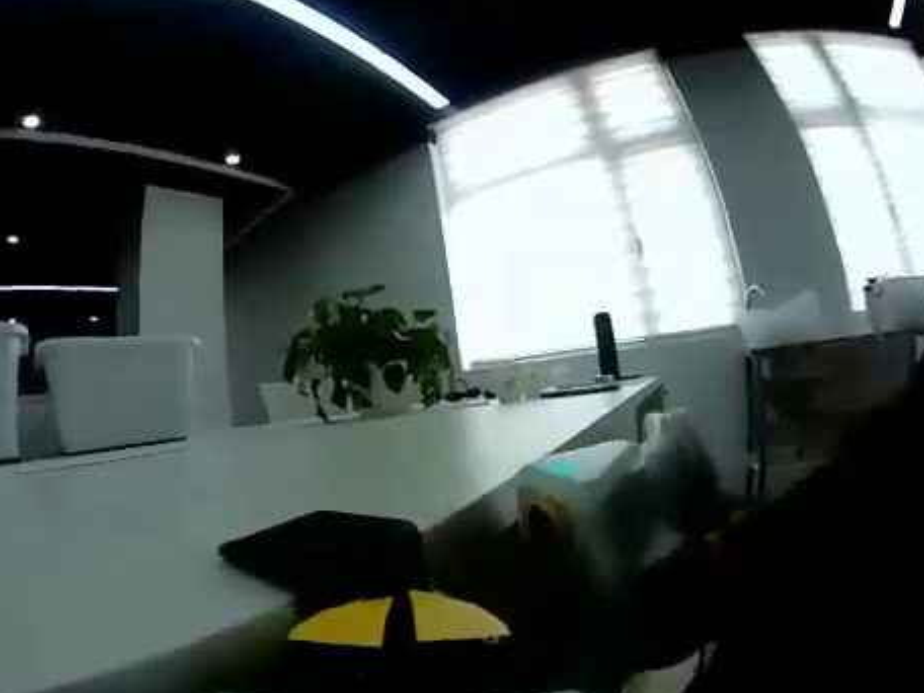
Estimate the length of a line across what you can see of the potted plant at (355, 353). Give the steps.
Actual size: about 40.5 cm
Edge pixels: (284, 365), (446, 338)
Apparent size = sqrt((446 - 284)^2 + (365 - 338)^2) = 164 px
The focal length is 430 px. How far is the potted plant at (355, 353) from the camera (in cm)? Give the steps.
Distance from the camera = focal length * actual size / apparent size = 430 * 40.5 / 164 = 106.2 cm
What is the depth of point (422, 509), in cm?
17.6
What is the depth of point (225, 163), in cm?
285.4
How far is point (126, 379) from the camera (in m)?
0.80
